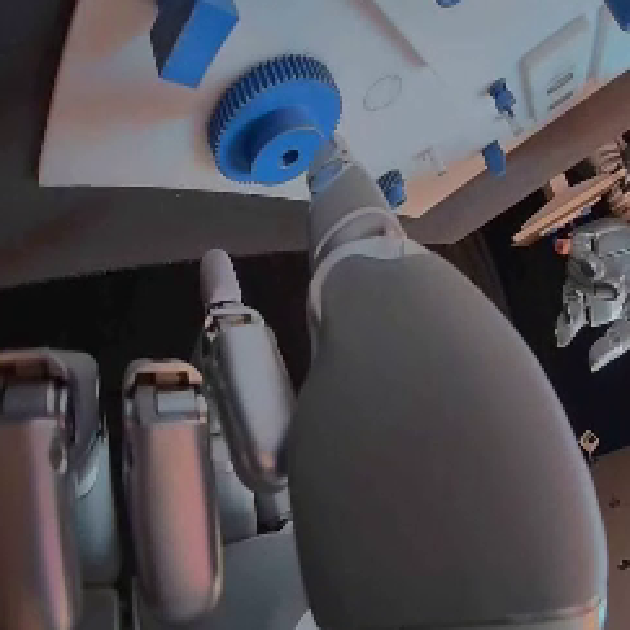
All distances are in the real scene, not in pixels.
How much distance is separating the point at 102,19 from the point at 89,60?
0.014 metres

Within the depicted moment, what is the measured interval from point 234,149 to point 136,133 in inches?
1.64

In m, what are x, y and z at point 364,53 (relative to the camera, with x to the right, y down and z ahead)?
(0.022, -0.092, 0.137)

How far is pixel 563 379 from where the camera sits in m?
2.369

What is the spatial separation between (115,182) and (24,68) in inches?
2.64

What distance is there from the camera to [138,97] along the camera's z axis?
0.110 m

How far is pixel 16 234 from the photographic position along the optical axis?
13.8cm

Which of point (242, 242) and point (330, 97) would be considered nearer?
point (330, 97)

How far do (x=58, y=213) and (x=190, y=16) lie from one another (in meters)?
0.127

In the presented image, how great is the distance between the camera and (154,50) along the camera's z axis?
0.259 feet

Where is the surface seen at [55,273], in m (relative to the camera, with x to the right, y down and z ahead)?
(-0.162, -0.022, 0.183)

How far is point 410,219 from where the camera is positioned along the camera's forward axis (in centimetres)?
43.0

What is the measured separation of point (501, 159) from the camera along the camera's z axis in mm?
294

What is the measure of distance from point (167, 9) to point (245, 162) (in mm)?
73

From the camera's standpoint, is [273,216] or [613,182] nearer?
[273,216]

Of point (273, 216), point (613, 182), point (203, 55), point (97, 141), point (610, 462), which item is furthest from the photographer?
point (610, 462)

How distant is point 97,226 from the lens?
171mm

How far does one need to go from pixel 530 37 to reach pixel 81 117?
0.770 ft

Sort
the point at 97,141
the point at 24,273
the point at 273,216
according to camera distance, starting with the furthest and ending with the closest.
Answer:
the point at 273,216, the point at 24,273, the point at 97,141

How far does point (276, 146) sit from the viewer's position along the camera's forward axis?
0.135 m

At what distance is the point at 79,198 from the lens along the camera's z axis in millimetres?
146

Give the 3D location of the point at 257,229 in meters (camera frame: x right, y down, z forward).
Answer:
(-0.046, -0.055, 0.277)

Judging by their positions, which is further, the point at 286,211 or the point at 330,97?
the point at 286,211
